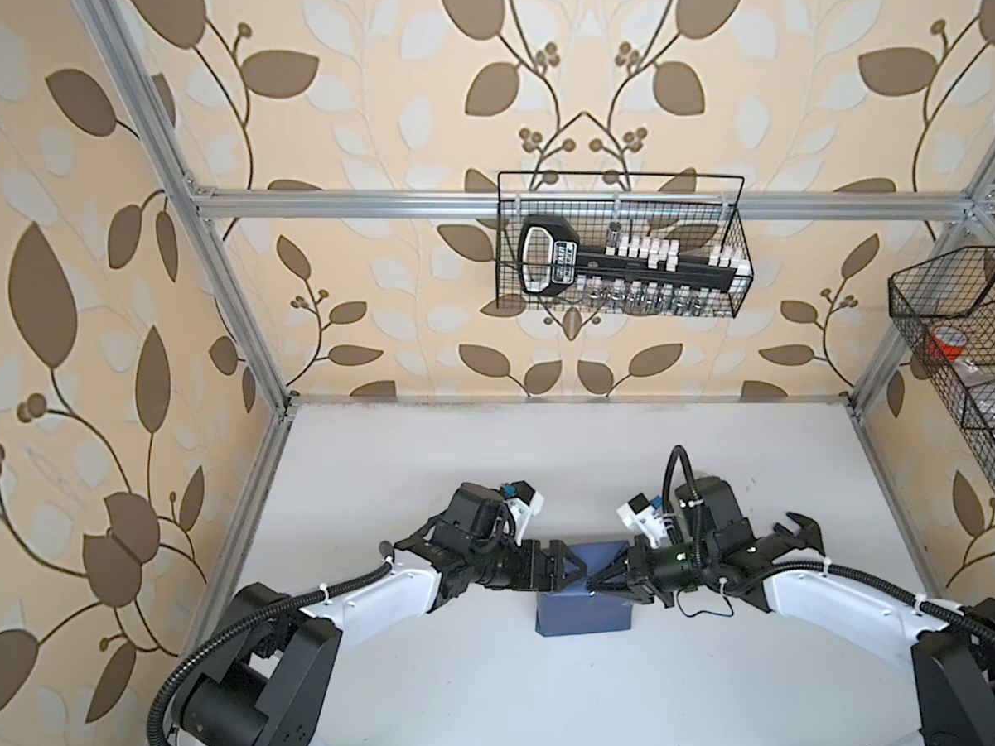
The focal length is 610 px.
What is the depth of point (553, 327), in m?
1.13
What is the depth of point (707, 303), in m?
0.89
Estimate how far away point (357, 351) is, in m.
1.18
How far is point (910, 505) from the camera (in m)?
1.12
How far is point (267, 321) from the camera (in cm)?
112.8
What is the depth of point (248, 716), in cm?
45.8
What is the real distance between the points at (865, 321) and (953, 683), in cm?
84.7
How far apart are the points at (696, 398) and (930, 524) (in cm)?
47.2
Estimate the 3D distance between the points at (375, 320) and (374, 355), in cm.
9.5
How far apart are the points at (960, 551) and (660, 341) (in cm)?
61.0
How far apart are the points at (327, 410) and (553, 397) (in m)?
0.46
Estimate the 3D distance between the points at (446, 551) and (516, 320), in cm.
56.1
